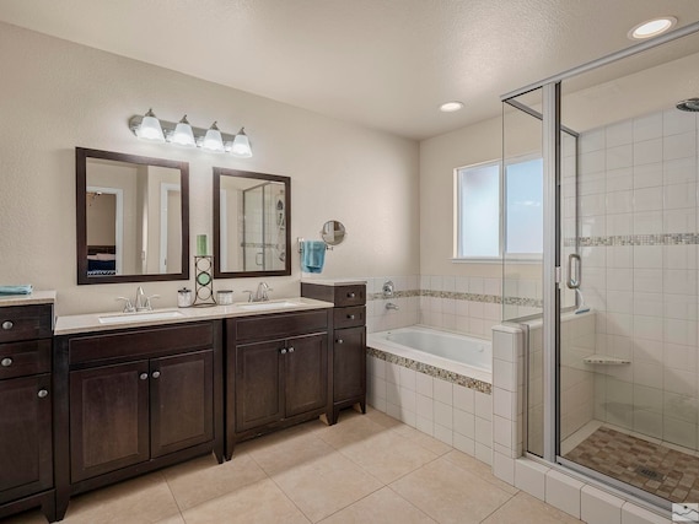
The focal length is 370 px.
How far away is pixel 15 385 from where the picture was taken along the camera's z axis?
5.63 feet

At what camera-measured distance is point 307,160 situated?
3267 millimetres

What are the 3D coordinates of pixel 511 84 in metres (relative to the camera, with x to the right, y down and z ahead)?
(1.20, -1.32, 2.71)

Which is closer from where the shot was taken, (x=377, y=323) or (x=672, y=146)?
(x=672, y=146)

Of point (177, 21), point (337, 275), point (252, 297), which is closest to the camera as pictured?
point (177, 21)

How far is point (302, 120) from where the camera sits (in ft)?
10.6

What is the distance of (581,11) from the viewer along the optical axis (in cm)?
191

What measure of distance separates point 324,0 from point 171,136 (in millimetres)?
1366

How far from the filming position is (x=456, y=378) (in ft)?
7.90

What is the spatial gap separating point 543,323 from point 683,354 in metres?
0.80

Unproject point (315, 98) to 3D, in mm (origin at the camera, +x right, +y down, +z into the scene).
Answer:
(-278, -1330, 3012)

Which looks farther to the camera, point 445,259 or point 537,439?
point 445,259

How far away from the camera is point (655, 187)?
6.90ft

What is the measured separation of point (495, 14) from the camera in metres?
1.94

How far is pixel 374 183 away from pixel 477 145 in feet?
3.47

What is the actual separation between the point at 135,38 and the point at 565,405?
328 cm

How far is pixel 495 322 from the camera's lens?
3398mm

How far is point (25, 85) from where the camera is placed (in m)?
2.13

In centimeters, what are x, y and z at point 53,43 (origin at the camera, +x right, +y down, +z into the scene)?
(-175, -129, 220)

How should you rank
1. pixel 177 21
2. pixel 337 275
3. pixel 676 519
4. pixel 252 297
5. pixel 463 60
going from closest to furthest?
pixel 676 519 < pixel 177 21 < pixel 463 60 < pixel 252 297 < pixel 337 275

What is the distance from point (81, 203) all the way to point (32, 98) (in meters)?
0.63

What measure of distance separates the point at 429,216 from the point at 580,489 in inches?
110

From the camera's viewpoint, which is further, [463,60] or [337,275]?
[337,275]
